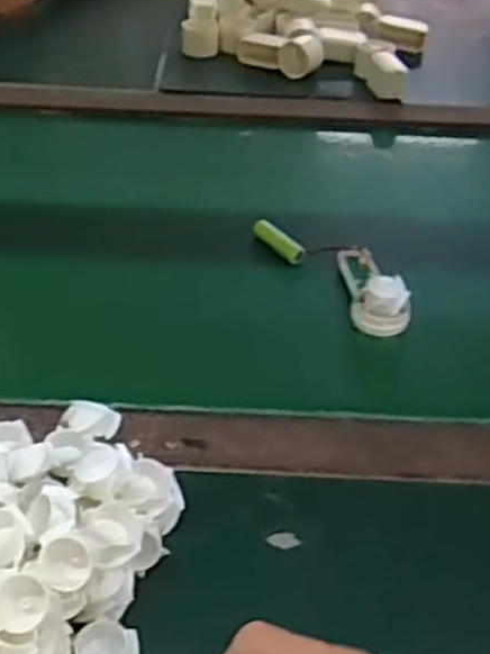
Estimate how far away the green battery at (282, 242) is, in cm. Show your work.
Edge pixels: (254, 224), (302, 259)
True size ~ 4.7 cm
Size in pixels = sqrt((302 - 254)**2 + (259 - 224)**2) = 59 px
Focal length ~ 850 px
Depth = focal length * true size / size in pixels = 850 * 4.7 / 59 = 67.7 cm
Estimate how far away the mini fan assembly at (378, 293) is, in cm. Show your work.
Edge pixels: (367, 249), (367, 335)
True size ~ 6.2 cm
Size in pixels = 335 - 249 = 86 px
Depth = focal length * true size / size in pixels = 850 * 6.2 / 86 = 61.3 cm
